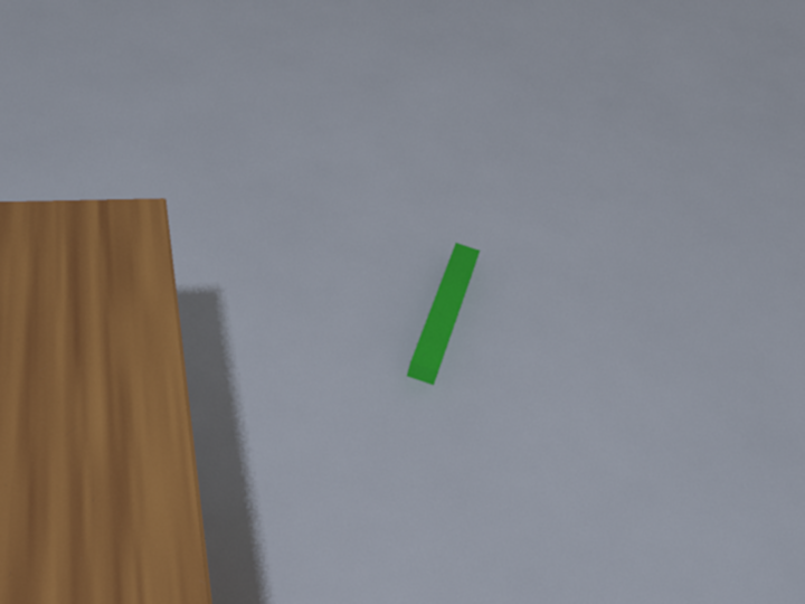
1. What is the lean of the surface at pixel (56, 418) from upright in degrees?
90°
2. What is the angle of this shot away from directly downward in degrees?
45°
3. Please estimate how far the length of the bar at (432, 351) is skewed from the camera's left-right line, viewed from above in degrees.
74°
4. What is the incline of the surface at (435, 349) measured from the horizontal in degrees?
0°
